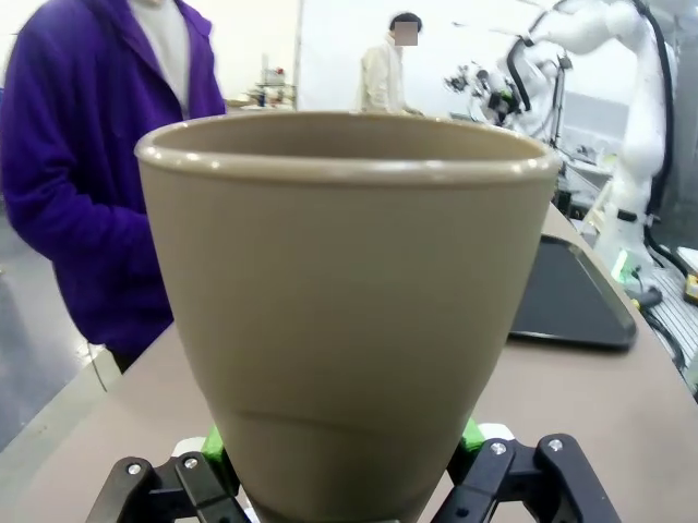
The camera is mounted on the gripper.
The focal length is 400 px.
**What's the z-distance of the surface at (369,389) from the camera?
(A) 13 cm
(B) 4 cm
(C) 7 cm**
(C)

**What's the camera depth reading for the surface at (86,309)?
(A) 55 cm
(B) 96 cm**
(A)

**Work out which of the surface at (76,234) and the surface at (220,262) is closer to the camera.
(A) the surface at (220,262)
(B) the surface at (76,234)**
(A)

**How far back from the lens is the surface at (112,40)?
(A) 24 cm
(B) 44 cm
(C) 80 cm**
(B)

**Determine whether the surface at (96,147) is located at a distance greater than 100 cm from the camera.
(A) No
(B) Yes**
(A)

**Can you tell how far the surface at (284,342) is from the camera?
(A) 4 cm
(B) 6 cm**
(B)

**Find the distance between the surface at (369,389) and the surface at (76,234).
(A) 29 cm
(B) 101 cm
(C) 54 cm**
(C)

